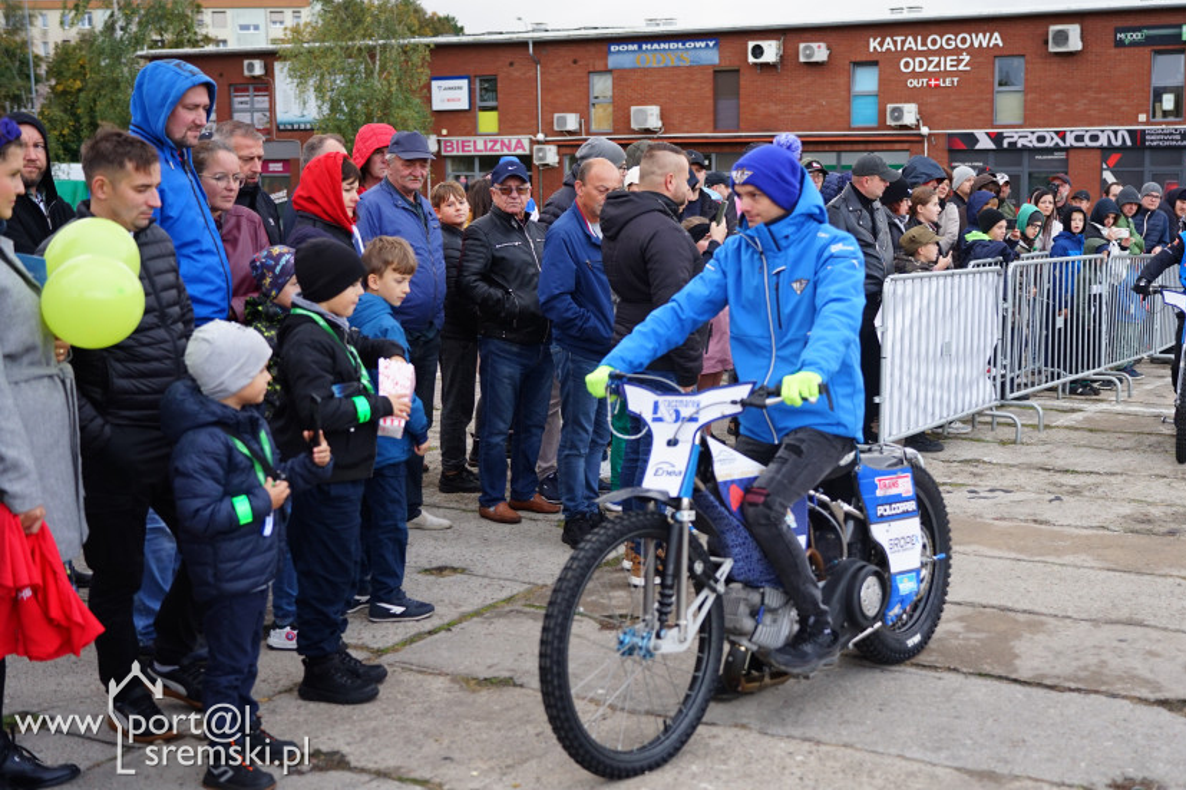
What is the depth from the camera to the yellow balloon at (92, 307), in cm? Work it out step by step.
Edge pixels: (40, 301), (144, 301)
True size across the view ≈ 30.4 cm
Size in pixels = 144 - 40 = 104 px
Focal length ≈ 1250 px
Depth = focal length × true size / size in pixels = 1250 × 30.4 / 104 = 365.4 cm
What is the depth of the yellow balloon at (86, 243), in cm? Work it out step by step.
Edge pixels: (43, 255), (140, 253)
True size across the view ≈ 29.2 cm
Size in pixels = √((140 - 43)² + (255 - 253)²) = 97 px
Depth = focal length × true size / size in pixels = 1250 × 29.2 / 97 = 376.3 cm
